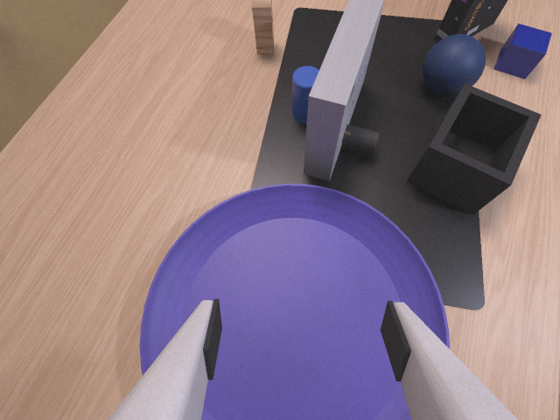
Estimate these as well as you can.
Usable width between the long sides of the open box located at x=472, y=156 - 5.0 centimetres
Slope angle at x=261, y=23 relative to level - 90°
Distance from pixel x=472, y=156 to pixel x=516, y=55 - 13.2 centimetres
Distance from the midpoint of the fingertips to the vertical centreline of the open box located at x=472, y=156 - 21.9 centimetres
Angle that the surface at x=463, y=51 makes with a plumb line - 68°
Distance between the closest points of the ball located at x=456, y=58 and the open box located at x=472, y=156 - 2.5 centimetres
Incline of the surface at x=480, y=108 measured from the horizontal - 90°
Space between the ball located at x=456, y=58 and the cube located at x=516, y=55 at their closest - 3.9 centimetres
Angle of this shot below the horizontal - 66°
